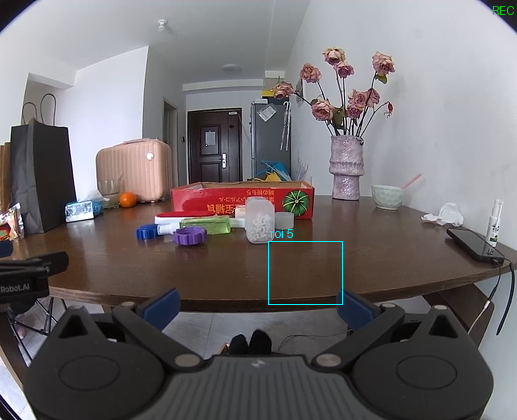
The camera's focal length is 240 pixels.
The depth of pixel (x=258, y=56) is three hundred six centimetres.
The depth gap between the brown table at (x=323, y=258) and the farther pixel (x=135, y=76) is two hundred nine centimetres.
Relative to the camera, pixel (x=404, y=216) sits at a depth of fifty-eight centimetres.
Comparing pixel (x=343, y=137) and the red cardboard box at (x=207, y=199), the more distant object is pixel (x=343, y=137).
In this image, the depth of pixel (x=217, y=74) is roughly three hundred seventy-five centimetres.
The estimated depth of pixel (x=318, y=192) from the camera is two hundred one centimetres.
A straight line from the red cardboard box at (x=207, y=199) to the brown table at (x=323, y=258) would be thirty-two centimetres long.
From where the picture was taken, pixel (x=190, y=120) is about four hundred sixty-two centimetres away.
